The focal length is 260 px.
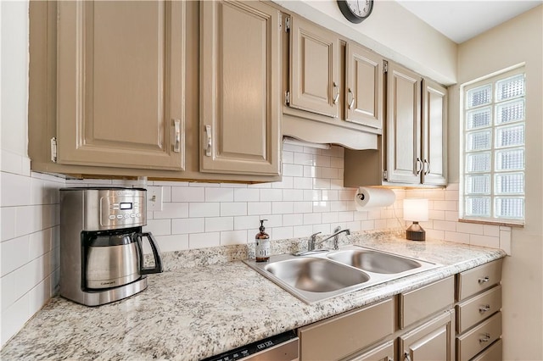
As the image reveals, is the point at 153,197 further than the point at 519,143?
No

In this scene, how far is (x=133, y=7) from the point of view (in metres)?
0.91

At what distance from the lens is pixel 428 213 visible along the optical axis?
2.27m

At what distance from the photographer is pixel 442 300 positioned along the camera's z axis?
4.50 ft

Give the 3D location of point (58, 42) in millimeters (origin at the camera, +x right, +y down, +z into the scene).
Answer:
(-658, -425, 799)

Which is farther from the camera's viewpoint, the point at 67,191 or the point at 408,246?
the point at 408,246

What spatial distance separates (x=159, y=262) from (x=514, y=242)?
2267 millimetres

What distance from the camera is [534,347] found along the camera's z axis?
1.70m

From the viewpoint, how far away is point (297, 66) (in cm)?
131

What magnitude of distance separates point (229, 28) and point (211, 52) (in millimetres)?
152

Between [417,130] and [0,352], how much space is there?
2.27m

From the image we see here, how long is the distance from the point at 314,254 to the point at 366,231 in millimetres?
653

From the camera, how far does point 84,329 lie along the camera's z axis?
74 centimetres

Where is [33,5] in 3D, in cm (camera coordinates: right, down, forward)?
(-73, -54, 79)

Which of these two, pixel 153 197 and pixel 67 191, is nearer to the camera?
pixel 67 191

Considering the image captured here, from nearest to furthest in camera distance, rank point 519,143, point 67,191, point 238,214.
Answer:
point 67,191 < point 238,214 < point 519,143

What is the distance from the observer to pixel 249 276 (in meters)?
1.22

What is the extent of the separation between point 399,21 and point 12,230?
7.21ft

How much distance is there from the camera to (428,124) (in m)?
1.99

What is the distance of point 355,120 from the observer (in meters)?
1.53

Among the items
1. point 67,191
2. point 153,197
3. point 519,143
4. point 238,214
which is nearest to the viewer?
point 67,191

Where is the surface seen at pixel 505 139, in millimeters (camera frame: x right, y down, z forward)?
(1707, -301, 1894)

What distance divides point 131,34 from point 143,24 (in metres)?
0.06
